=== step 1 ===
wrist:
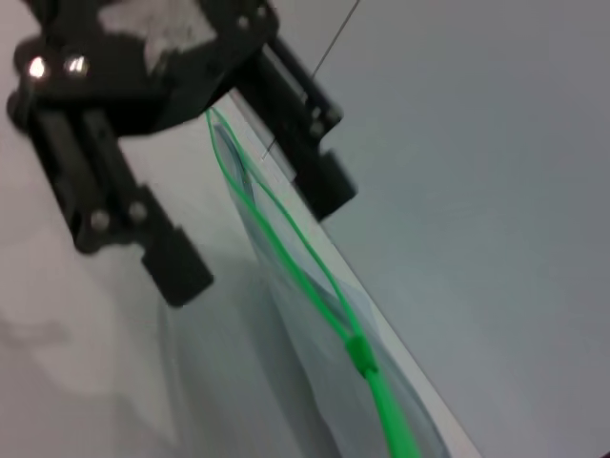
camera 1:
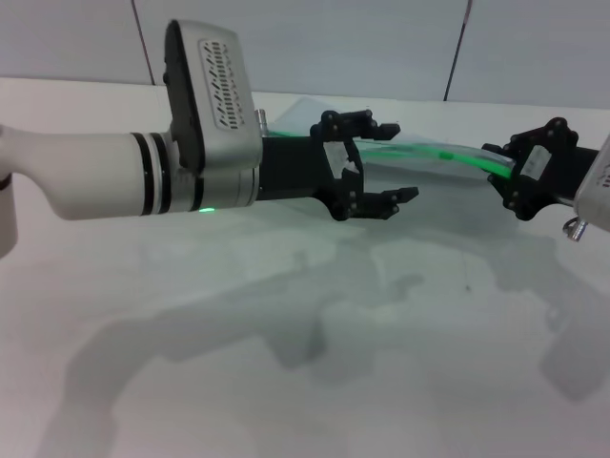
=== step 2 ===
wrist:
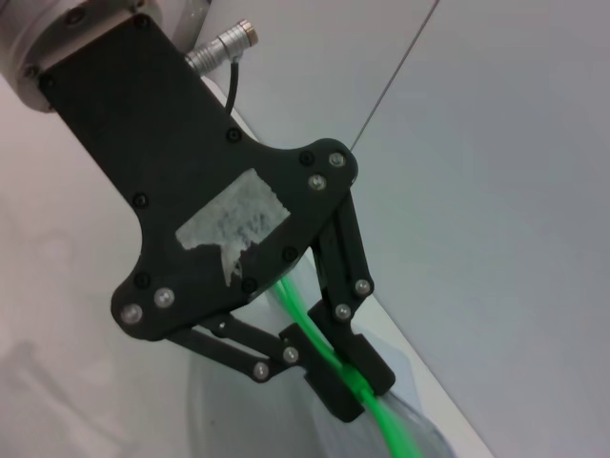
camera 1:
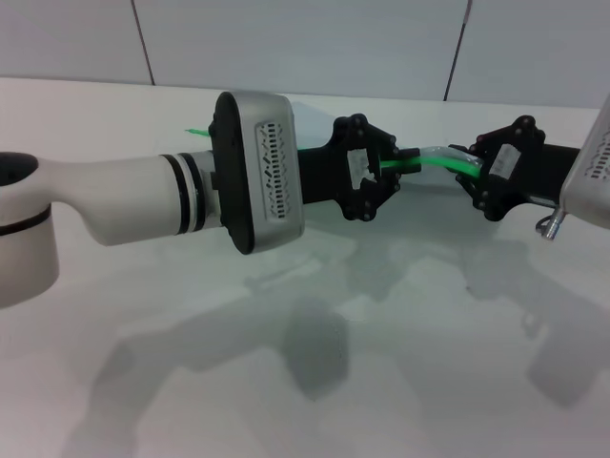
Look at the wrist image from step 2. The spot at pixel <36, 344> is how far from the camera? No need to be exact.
31 centimetres
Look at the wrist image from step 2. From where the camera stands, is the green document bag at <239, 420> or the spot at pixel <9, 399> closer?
The spot at pixel <9, 399>
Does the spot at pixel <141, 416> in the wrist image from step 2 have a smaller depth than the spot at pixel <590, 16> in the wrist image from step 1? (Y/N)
Y
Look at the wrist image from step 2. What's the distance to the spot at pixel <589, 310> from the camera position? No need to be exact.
38 centimetres
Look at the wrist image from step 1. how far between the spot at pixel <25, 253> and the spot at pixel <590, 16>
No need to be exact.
37 centimetres
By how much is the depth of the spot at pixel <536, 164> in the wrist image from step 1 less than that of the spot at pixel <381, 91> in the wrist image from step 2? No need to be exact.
14 centimetres
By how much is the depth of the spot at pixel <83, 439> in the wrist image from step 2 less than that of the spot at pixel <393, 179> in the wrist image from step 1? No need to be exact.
21 centimetres
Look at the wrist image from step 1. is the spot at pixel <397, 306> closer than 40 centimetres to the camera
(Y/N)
N
